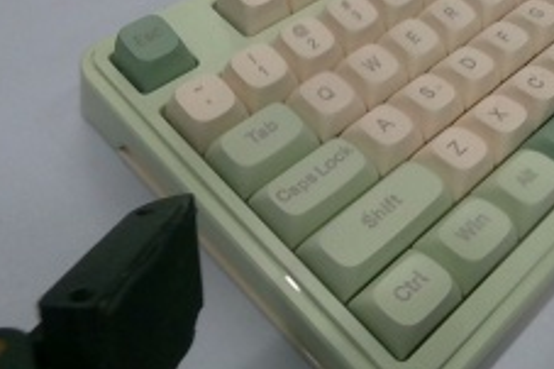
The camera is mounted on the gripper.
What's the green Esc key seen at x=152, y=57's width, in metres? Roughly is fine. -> The green Esc key seen at x=152, y=57 measures 0.02 metres across.
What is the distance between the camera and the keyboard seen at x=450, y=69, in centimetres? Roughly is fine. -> The keyboard seen at x=450, y=69 appears at a camera distance of 16 centimetres.
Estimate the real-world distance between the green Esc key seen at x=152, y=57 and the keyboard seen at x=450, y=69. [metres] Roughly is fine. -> Between the green Esc key seen at x=152, y=57 and the keyboard seen at x=450, y=69, the distance is 0.09 metres.
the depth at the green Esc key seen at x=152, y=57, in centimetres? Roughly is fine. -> From the lens, the green Esc key seen at x=152, y=57 is about 15 centimetres away.
